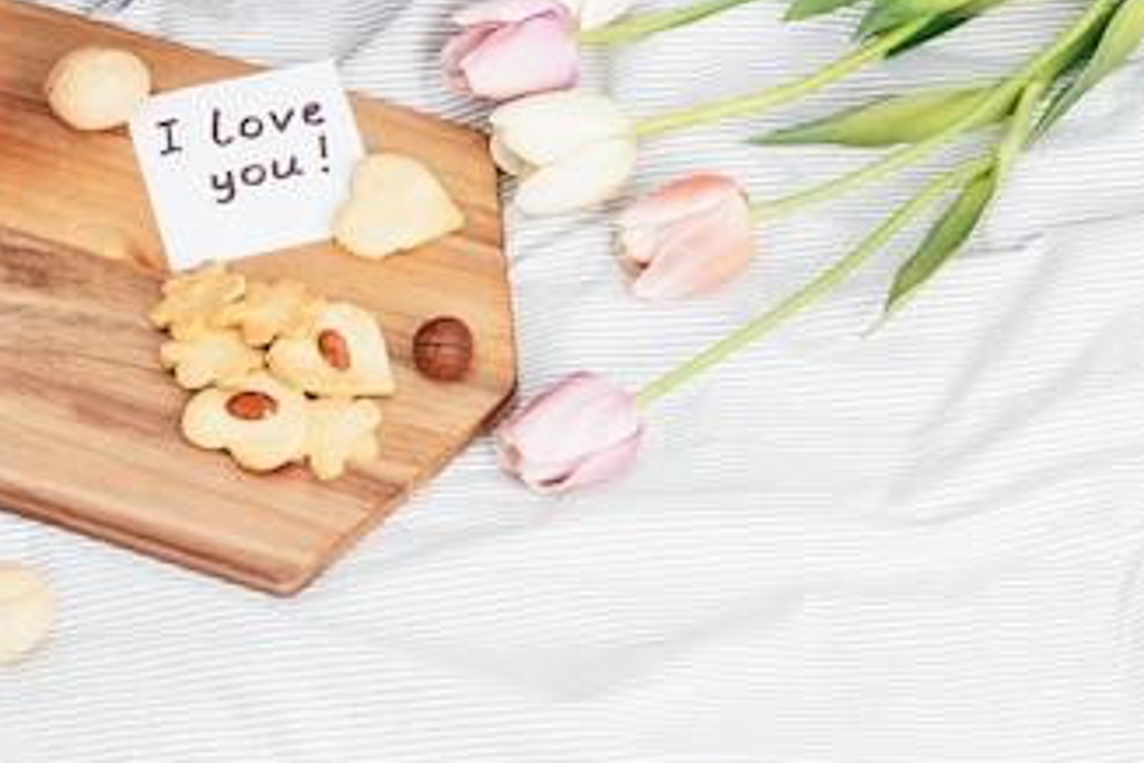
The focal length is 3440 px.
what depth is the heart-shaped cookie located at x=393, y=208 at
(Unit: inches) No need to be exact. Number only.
51
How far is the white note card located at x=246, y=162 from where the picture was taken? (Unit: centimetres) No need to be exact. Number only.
132
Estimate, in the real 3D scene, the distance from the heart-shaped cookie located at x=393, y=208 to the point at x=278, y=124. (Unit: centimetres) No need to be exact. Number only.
7
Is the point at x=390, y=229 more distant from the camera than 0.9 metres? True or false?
True
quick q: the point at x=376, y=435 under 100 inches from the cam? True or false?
True
